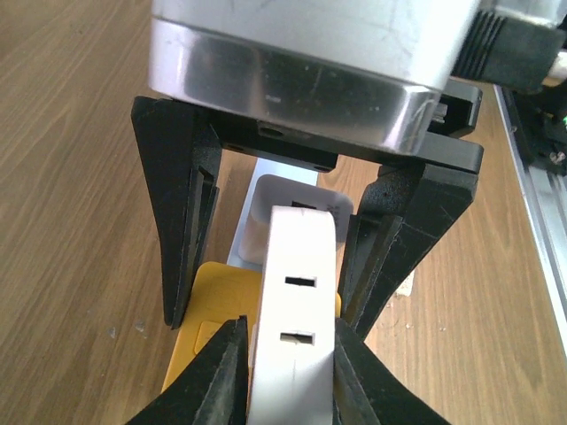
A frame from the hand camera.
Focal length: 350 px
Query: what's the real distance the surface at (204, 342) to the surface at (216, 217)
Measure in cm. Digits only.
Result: 13
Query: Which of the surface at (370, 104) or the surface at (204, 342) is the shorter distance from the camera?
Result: surface at (370, 104)
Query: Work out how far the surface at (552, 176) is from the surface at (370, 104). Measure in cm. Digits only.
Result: 40
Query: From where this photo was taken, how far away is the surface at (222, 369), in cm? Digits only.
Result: 7
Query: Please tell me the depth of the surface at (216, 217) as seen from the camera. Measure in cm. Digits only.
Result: 24
